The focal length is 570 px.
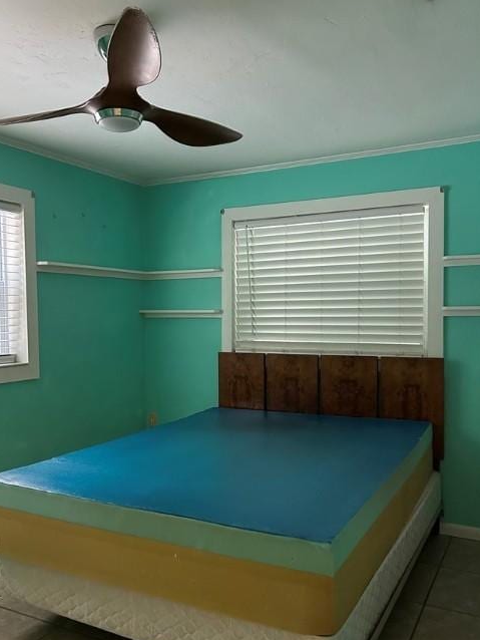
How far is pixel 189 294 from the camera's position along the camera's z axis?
14.0 ft

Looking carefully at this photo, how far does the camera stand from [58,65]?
2373 millimetres

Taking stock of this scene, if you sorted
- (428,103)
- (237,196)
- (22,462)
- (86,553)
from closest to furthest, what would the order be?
(86,553) < (428,103) < (22,462) < (237,196)

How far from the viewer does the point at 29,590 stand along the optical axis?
89.6 inches

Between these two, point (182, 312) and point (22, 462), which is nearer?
point (22, 462)

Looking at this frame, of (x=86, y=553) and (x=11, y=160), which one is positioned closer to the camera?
(x=86, y=553)

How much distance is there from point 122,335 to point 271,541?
8.87 feet

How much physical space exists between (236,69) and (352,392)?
2.10 metres

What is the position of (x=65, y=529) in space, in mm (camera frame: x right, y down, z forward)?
(-662, 794, 2129)

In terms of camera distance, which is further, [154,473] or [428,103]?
[428,103]

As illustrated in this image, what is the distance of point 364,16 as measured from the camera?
6.62 feet

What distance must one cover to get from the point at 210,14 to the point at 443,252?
2058 mm

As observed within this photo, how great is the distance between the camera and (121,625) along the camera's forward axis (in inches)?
82.0

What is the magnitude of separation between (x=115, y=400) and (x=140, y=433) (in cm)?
104

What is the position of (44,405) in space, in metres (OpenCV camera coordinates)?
(-1.23, 0.54, 3.54)

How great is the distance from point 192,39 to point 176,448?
1.83 meters

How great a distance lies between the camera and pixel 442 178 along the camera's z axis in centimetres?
343

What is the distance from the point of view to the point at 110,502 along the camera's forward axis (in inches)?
81.3

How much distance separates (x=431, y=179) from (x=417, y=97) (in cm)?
80

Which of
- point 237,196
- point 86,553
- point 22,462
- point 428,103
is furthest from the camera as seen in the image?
point 237,196

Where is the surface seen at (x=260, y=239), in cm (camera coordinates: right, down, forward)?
(14, -57, 404)

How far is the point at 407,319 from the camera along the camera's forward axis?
3577mm

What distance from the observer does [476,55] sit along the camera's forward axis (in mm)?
2308
